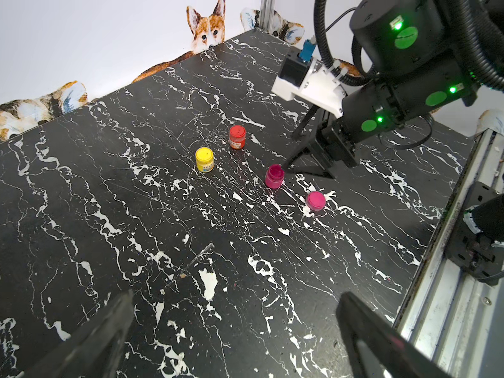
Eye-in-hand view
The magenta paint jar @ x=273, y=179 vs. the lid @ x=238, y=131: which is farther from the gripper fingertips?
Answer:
The lid.
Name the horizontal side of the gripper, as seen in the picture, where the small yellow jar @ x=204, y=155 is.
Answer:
Left.
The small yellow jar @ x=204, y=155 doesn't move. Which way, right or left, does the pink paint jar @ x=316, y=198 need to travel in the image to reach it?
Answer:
Left.
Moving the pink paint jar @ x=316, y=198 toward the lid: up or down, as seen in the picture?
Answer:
Up.
